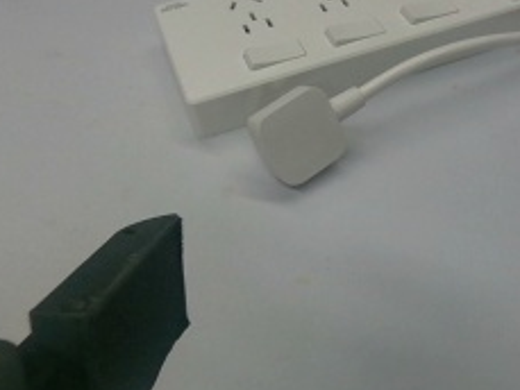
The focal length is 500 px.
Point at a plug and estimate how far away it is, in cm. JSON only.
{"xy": [294, 128], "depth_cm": 21.3}
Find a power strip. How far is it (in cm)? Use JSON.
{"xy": [312, 26], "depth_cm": 26.0}
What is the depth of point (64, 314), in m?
0.07
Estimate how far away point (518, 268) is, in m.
0.20
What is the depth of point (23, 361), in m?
0.06
